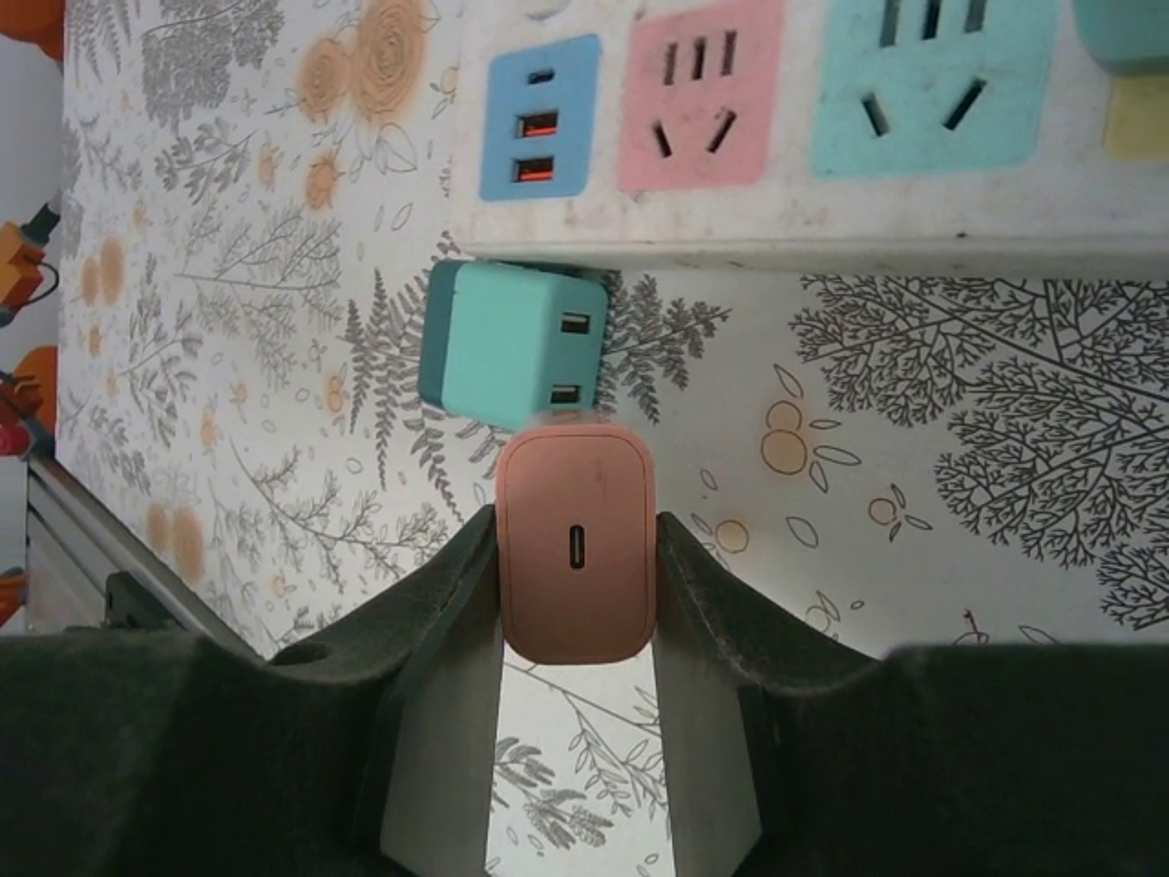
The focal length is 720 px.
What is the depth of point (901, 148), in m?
0.113
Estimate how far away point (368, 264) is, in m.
0.259
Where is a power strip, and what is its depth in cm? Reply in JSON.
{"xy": [797, 136], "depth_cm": 12.4}
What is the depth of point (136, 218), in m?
0.400
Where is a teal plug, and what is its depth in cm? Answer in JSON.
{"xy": [514, 333], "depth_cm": 17.6}
